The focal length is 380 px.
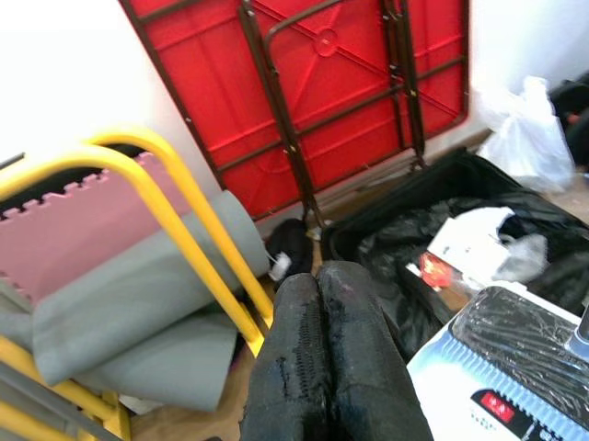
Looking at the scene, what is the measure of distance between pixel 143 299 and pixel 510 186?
938mm

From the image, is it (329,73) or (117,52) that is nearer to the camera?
(117,52)

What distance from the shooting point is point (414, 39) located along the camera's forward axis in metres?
1.068

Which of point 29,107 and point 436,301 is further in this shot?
point 29,107

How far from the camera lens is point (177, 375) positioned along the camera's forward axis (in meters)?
0.933

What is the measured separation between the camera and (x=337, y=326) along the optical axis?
0.072 meters

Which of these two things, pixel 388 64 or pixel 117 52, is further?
pixel 388 64

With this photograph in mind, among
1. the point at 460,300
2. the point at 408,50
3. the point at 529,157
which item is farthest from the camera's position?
the point at 529,157

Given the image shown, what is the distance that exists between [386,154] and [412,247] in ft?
1.289

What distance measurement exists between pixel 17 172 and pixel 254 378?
28.62 inches

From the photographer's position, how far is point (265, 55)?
2.975 feet

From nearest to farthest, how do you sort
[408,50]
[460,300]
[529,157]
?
[460,300]
[408,50]
[529,157]

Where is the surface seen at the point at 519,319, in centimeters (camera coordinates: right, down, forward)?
(29.3, 13.3, 49.9)

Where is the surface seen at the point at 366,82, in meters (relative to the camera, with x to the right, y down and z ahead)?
(0.194, -0.400, 1.084)

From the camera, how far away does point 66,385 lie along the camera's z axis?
91.7 centimetres

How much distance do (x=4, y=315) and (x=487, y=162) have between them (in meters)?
1.269

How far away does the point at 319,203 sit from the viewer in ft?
4.131

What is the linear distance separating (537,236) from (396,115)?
545mm

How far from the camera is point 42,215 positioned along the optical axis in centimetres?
98.3

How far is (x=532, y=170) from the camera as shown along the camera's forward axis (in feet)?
3.895

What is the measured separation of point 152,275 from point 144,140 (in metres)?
0.354

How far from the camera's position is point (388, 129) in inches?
47.03

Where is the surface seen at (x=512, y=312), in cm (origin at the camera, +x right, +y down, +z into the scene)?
(28.8, 12.6, 50.7)
